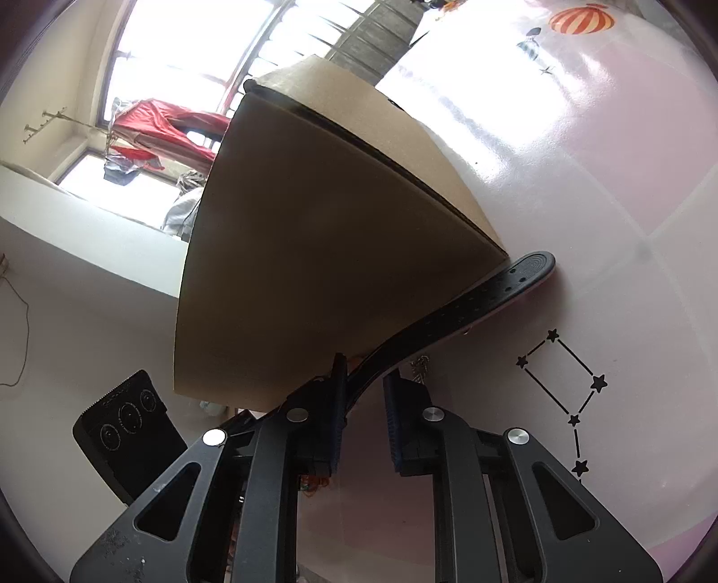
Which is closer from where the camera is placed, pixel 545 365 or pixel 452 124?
pixel 545 365

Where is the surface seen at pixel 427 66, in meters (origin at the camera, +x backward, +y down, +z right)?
(-0.248, -0.289, 0.076)

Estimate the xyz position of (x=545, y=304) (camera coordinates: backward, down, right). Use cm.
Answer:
(-9.8, 0.4, 7.6)

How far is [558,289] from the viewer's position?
9.5cm

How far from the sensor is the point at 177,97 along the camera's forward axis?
3.620ft

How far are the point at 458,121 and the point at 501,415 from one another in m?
0.204

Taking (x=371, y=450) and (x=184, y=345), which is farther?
(x=371, y=450)

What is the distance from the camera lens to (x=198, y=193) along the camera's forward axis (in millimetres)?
1608

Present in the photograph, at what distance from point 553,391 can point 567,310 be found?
0.033 m

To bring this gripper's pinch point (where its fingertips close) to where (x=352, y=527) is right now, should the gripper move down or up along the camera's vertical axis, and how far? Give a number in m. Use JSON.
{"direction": "down", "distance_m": 0.129}

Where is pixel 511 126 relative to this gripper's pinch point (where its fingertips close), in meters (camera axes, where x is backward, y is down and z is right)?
(-0.002, -0.143, 0.090)

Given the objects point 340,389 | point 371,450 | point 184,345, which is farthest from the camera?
point 371,450

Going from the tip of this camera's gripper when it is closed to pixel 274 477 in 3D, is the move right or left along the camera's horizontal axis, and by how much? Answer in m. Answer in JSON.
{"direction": "left", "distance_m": 0.024}

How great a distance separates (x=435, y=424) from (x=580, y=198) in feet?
0.374

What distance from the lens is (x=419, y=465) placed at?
67 mm

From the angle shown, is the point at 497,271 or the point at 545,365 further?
the point at 497,271

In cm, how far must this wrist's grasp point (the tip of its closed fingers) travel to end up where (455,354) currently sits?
4.4

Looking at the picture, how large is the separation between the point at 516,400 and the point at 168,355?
1.635m

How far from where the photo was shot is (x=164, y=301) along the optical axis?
95.1cm

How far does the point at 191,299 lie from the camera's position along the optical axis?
97 mm

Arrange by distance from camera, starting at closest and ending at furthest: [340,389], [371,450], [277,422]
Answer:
[277,422] < [340,389] < [371,450]

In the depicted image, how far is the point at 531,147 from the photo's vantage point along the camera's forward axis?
4.62 inches

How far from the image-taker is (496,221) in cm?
13.1

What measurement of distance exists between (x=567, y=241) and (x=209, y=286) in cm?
15.0

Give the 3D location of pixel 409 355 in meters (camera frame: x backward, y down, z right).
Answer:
(-0.107, 0.024, 0.017)

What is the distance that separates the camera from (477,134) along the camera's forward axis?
15.6cm

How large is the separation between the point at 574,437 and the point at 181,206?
6.890ft
